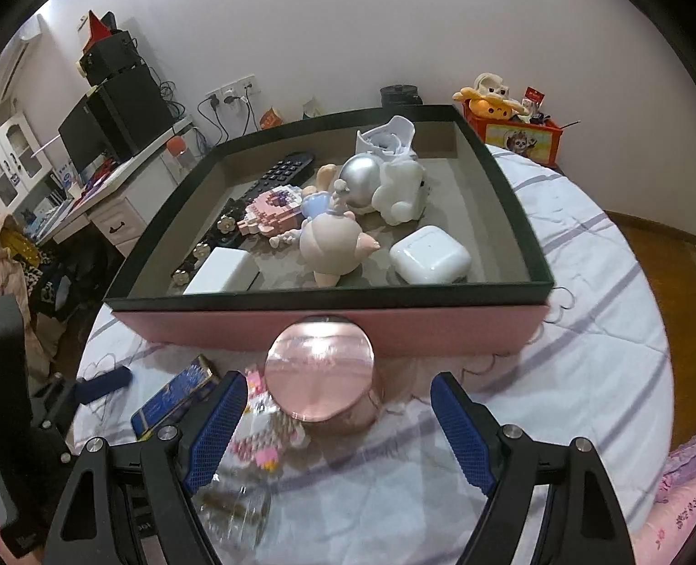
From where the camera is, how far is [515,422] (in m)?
0.109

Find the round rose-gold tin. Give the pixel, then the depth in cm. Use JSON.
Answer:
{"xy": [322, 371], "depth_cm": 10.2}

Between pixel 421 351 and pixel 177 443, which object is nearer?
pixel 177 443

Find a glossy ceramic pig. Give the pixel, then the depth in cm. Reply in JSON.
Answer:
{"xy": [332, 246], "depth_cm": 16.0}

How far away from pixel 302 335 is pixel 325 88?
1.092 metres

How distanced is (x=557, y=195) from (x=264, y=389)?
0.283m

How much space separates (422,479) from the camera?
0.339 ft

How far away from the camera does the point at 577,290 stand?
142 millimetres

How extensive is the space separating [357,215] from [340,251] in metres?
0.071

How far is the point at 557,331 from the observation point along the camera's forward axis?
131 mm

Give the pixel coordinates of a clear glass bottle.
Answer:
(234,510)

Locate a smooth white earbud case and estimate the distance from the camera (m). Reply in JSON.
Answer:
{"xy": [429, 255], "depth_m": 0.156}

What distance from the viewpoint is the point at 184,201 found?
0.245 meters

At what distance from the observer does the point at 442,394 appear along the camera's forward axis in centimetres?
9.7

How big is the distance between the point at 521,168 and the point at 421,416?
25.6 centimetres

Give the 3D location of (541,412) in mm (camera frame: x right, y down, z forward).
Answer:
(101, 64, 108)

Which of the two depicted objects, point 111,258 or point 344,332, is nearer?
point 344,332

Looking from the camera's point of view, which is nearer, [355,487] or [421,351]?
[355,487]

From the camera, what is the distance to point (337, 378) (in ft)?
0.327

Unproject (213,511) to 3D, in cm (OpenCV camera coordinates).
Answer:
(-7.1, 12.1, 10.0)

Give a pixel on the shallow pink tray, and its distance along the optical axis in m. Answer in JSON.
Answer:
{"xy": [449, 330], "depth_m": 0.120}

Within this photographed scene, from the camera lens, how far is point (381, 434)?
123 millimetres
